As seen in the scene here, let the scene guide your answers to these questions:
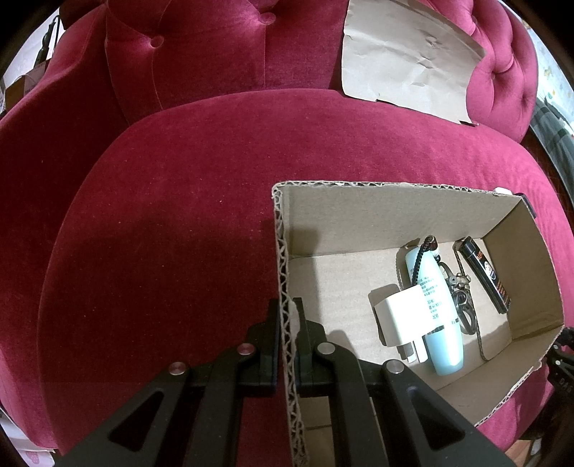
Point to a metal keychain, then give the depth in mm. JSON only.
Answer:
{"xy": [462, 298], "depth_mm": 112}

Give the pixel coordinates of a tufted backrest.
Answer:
(215, 47)

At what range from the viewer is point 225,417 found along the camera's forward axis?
0.150ft

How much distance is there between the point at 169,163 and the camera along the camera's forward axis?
19.6cm

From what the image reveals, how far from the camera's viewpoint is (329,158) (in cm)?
19.1

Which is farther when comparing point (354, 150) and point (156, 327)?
point (354, 150)

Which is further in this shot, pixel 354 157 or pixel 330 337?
pixel 354 157

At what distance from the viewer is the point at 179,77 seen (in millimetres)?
252

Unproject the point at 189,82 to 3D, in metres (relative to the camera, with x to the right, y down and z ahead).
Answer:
(-0.156, -0.275, 0.262)

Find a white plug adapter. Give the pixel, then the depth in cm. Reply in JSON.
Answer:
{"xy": [401, 316], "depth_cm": 10.3}

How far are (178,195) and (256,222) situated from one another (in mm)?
79

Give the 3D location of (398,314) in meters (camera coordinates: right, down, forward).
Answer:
(0.063, 0.036, 0.104)

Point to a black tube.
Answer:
(484, 272)

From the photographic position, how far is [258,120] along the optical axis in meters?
0.226

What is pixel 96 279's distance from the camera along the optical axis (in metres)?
0.136

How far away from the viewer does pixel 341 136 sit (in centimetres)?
21.0

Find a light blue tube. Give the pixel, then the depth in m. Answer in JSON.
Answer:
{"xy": [435, 305], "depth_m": 0.106}

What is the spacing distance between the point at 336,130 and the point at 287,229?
16.7 centimetres

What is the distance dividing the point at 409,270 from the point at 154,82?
1.441 ft

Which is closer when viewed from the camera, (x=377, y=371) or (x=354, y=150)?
(x=377, y=371)

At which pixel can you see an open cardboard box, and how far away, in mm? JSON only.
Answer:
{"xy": [283, 251], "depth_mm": 77}

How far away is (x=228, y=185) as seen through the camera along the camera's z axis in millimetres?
176

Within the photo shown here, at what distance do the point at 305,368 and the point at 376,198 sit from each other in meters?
0.080
